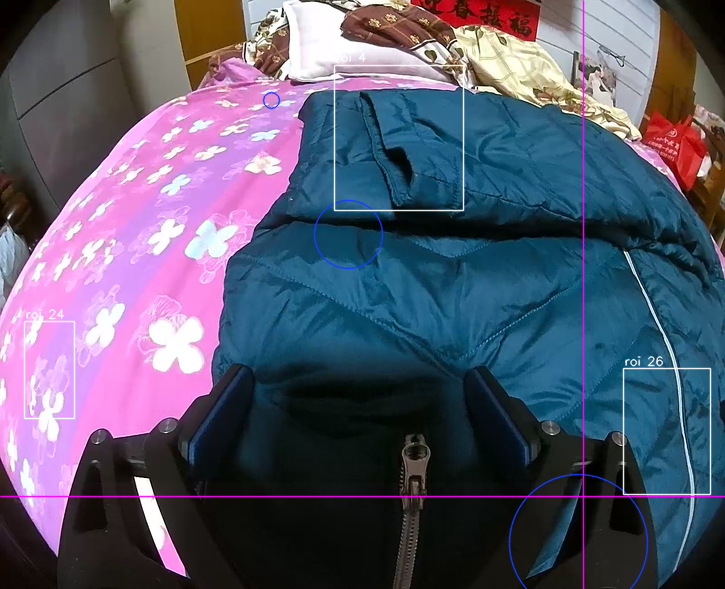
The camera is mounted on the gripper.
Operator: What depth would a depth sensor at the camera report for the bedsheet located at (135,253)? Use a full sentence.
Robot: The camera is separated from the bedsheet located at (135,253) by 17.9 cm.
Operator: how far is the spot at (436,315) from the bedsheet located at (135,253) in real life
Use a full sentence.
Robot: The direct distance between the bedsheet located at (135,253) and the spot at (436,315) works out to 23.4 cm.
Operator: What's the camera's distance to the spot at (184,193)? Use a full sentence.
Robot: In this image, the depth of the spot at (184,193) is roughly 22.3 cm.
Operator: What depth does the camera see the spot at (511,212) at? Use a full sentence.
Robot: The spot at (511,212) is at a depth of 12.3 cm.
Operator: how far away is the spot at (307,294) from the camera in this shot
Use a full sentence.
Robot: The camera is separated from the spot at (307,294) by 11.9 cm.
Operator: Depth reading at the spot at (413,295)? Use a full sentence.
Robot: The camera sees the spot at (413,295) at a depth of 12.2 cm.
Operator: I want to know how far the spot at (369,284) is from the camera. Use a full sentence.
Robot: From the viewpoint of this photo, the spot at (369,284) is 12.4 cm away.
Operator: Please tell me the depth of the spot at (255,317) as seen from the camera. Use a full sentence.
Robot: From where the picture was taken, the spot at (255,317) is about 11.3 cm away.
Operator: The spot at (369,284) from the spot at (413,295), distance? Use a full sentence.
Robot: A straight line from the spot at (369,284) to the spot at (413,295) would be 2.0 cm long.
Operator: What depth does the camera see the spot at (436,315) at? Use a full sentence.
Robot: From the look of it, the spot at (436,315) is 11.6 cm from the camera.
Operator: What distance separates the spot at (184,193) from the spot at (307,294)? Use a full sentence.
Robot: The Euclidean distance from the spot at (184,193) to the spot at (307,294) measures 20.9 cm.
